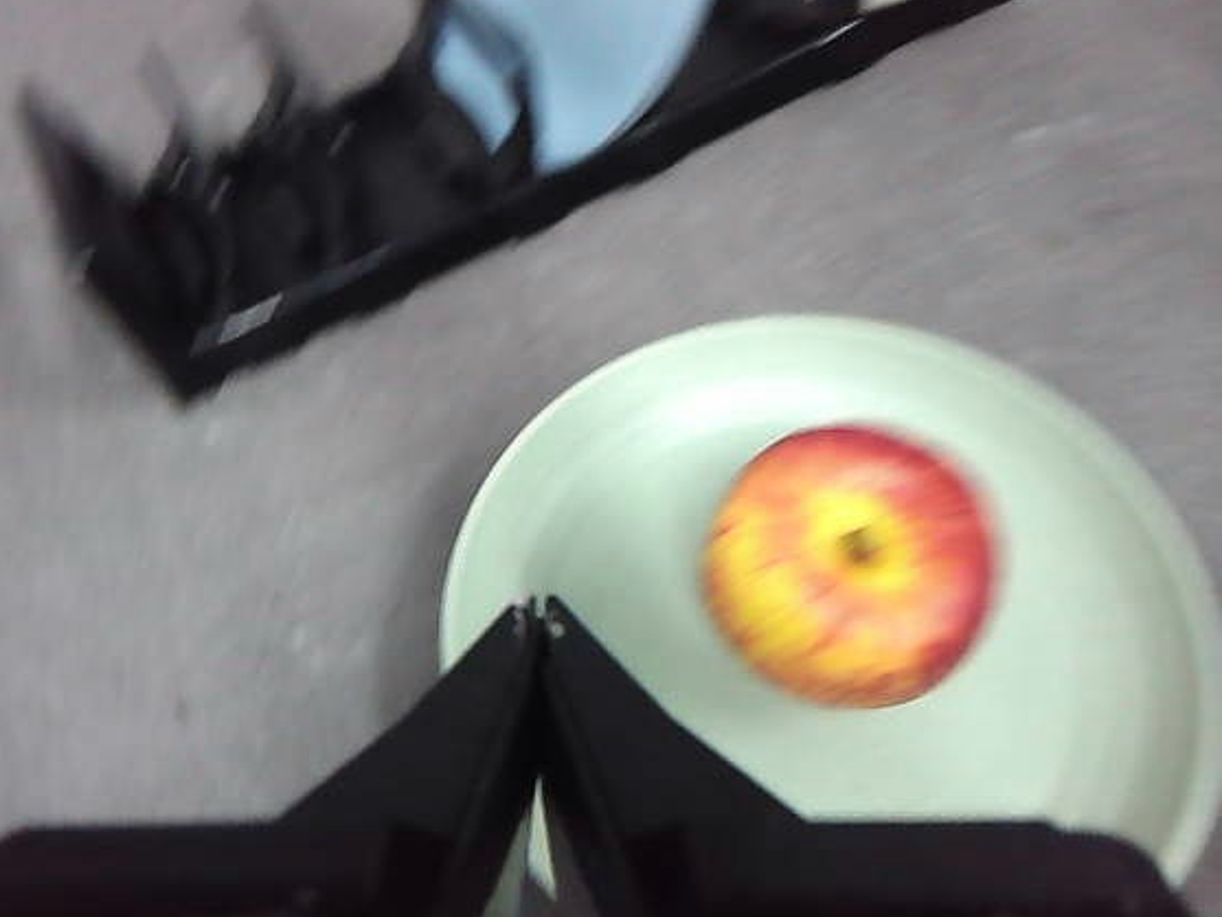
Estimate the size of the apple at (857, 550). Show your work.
Real span ≈ 6.7 cm
Edges: (789, 690), (911, 444)
Span in pixels = √((911 - 789)² + (690 - 444)²) = 275 px
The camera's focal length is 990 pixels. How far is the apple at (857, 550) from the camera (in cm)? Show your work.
Depth = focal length × real span / span in pixels = 990 × 6.7 / 275 = 24.1 cm
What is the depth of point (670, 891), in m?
0.062
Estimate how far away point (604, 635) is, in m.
0.302
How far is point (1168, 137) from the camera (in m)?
0.378
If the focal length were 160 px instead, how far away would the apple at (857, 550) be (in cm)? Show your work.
Depth = focal length × real span / span in pixels = 160 × 6.7 / 275 = 3.9 cm
